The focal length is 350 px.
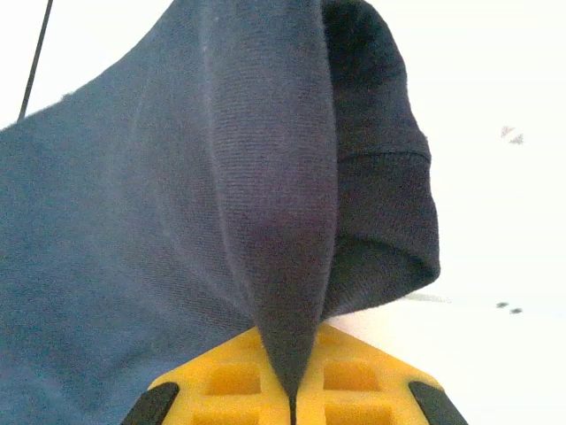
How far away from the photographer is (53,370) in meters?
0.187

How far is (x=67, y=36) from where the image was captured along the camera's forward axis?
0.225m

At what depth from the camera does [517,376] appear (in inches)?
7.31

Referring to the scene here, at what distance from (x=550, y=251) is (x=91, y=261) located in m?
0.255

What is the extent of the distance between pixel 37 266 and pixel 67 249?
0.066 feet

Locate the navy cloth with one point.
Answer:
[266,204]

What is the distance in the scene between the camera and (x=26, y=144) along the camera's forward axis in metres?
0.201

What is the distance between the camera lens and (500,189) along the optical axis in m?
0.202

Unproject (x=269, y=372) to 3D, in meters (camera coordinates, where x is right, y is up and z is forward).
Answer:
(-0.003, -0.030, 0.067)

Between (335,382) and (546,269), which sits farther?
(546,269)

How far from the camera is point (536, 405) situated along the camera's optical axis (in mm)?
183

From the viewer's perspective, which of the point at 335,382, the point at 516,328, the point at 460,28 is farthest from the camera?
the point at 460,28

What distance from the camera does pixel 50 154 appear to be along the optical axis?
0.198m

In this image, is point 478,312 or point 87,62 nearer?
point 478,312

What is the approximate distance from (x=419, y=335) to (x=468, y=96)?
0.145 m

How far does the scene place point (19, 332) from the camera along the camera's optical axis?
0.189 meters

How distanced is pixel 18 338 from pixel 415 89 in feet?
0.884

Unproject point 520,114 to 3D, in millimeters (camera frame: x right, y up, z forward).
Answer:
(144, 61, 209)
